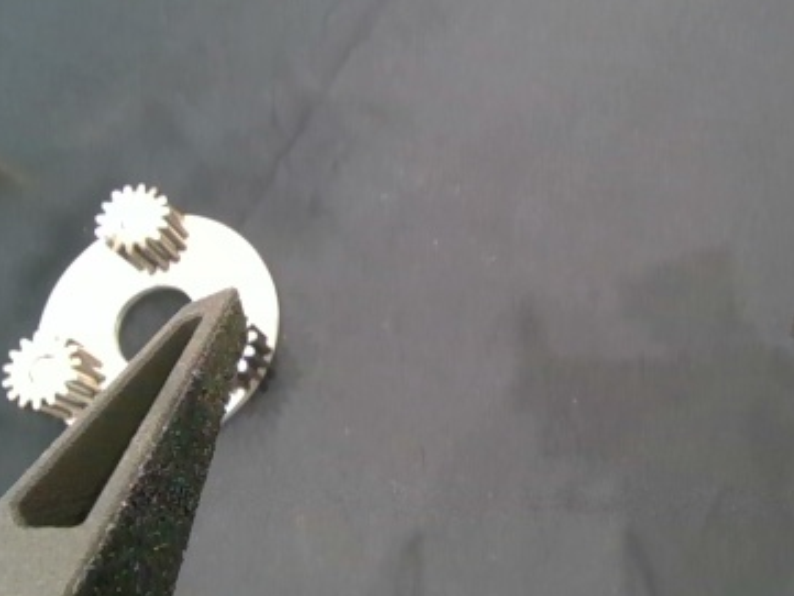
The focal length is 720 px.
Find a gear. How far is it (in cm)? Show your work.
Position in the image: (139, 221)
Endpoints: (110, 199), (177, 256)
Apparent size = sqrt((177 - 110)**2 + (256 - 199)**2) = 88 px
Physical size ~ 4.6 cm
Distance from the camera = focal length * physical size / apparent size = 720 * 4.6 / 88 = 37.6 cm
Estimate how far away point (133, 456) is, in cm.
8.6
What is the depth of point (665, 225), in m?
0.399
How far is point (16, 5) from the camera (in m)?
0.507
